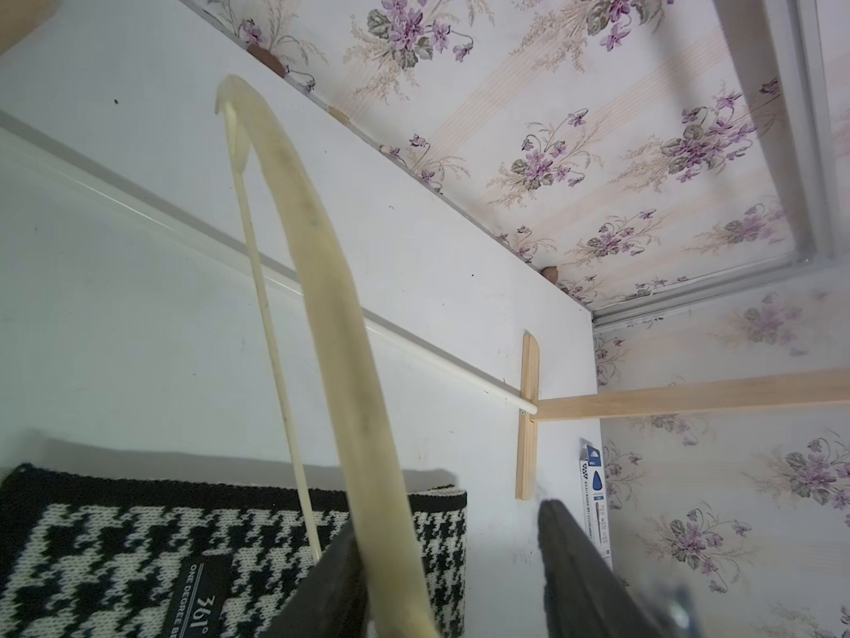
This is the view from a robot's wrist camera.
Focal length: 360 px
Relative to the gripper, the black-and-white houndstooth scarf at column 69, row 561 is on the left.
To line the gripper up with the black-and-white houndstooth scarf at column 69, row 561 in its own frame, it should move 8 in left and 4 in down.
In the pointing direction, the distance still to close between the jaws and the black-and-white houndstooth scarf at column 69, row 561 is 2 in.
